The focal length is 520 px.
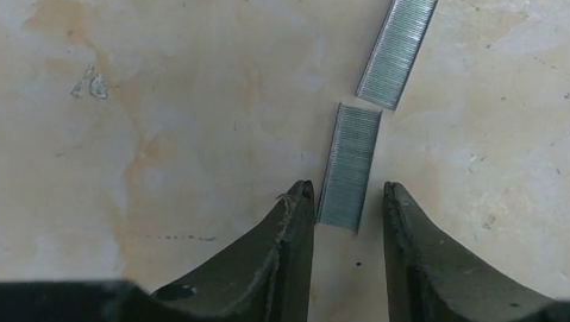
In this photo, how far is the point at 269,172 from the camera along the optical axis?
0.158 m

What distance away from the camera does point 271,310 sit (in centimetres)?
7.4

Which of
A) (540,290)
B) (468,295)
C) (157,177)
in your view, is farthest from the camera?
(157,177)

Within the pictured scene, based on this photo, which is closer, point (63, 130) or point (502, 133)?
point (502, 133)

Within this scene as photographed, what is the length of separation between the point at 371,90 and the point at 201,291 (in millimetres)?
92

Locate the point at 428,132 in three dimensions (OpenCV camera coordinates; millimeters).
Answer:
(43, -8, 149)

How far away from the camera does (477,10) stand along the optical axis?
146mm

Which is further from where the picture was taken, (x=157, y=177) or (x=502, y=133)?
(x=157, y=177)

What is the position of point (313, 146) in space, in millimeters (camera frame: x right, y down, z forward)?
(9, -4, 156)

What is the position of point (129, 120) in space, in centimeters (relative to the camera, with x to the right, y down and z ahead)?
(-4.8, -1.3, 16.7)

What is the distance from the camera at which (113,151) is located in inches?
6.61

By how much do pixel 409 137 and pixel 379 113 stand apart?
0.038ft

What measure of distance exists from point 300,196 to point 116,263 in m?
0.070

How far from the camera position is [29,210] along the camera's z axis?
17.3cm

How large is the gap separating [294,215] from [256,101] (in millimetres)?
53

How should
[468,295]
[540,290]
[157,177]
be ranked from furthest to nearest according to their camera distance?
[157,177], [540,290], [468,295]

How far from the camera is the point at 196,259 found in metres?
0.163

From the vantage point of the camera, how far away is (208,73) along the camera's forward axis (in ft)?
0.532

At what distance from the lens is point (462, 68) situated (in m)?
0.147

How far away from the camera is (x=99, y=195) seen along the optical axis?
16.9 cm

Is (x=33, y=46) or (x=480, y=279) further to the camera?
(x=33, y=46)

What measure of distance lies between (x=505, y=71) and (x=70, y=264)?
0.478ft

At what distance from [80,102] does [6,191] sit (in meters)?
0.037
